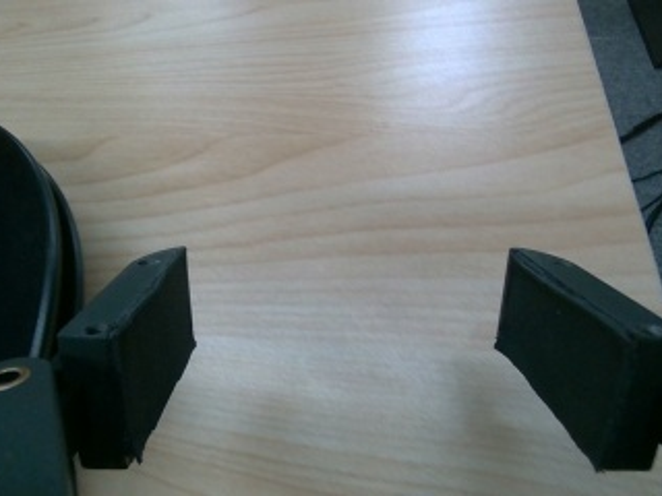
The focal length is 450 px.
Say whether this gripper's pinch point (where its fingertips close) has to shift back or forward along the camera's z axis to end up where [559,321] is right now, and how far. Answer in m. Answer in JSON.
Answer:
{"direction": "back", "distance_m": 0.033}

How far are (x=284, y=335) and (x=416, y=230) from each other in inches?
2.15

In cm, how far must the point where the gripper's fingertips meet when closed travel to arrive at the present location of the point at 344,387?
3.4

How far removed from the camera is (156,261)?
88 millimetres

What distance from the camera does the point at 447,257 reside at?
14.2cm

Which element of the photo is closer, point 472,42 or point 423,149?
point 423,149

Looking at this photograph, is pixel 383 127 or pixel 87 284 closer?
pixel 87 284

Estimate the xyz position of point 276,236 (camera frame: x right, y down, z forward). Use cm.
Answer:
(-1.9, -0.4, 15.3)

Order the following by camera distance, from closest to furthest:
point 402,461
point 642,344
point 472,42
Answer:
point 642,344 → point 402,461 → point 472,42

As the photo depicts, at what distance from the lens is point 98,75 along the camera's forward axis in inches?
8.59

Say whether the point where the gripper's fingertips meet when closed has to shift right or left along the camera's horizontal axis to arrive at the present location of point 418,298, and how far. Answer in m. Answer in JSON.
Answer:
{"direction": "right", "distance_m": 0.023}

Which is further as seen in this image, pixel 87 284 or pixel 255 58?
pixel 255 58

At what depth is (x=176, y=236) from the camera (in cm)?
15.8

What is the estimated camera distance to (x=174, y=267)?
3.42 inches

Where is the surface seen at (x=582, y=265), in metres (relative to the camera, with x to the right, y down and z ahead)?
(0.074, 0.005, 0.136)

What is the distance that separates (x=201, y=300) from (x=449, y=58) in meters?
0.143

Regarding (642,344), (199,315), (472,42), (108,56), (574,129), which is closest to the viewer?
(642,344)

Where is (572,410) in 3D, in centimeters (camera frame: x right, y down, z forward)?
(4.1, 2.8, 7.8)

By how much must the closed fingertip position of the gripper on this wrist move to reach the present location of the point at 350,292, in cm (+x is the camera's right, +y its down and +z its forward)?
(0.3, 0.7, 2.7)

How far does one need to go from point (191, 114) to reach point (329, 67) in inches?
2.54

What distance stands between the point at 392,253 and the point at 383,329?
26mm

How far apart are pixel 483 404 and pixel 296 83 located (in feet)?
0.483

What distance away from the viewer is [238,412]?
0.404ft

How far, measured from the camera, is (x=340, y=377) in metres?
0.126

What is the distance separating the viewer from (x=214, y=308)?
141mm

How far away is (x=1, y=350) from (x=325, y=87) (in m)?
0.150

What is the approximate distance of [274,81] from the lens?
0.651 feet
